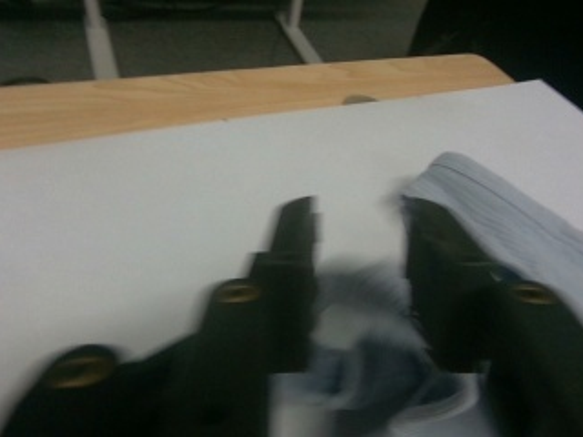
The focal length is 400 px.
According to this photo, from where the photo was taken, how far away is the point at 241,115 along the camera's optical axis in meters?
0.355

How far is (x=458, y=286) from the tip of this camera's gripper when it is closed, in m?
0.042

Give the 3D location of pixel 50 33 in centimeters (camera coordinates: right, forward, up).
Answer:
(-82.6, 142.5, 63.7)

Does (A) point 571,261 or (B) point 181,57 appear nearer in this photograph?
(A) point 571,261

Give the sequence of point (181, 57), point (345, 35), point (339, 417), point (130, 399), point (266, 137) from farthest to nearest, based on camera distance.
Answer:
1. point (345, 35)
2. point (181, 57)
3. point (266, 137)
4. point (339, 417)
5. point (130, 399)

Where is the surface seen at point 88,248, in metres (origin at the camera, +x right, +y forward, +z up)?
(-0.111, 0.227, -0.017)

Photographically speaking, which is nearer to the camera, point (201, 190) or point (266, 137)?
point (201, 190)

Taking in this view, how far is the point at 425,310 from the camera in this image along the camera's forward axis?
85mm

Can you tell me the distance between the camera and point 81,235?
0.760 feet

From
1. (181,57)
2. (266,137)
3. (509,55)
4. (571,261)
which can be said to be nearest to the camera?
(571,261)

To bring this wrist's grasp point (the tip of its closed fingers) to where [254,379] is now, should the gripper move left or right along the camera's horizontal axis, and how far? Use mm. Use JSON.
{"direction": "left", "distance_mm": 24}

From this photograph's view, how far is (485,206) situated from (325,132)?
0.141 m

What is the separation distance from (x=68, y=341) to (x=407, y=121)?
1.006ft

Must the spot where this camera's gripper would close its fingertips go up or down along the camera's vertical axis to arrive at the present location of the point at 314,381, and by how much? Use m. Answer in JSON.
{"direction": "down", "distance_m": 0.073}

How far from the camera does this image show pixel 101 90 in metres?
0.346

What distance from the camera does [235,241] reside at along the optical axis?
0.804 feet

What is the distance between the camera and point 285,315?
7.8 centimetres

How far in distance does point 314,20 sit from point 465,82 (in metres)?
1.535

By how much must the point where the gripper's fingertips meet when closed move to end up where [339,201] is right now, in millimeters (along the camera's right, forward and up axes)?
(16, 167, 20)

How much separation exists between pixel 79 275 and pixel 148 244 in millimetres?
37

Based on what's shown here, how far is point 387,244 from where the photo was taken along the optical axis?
0.261 meters

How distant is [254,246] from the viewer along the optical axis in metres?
0.244

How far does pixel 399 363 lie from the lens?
0.643ft

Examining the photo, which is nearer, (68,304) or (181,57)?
(68,304)

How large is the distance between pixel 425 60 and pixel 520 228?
12.29 inches

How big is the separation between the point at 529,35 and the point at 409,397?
119.8 cm

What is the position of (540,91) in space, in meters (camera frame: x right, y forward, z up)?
(0.294, 0.442, 0.150)
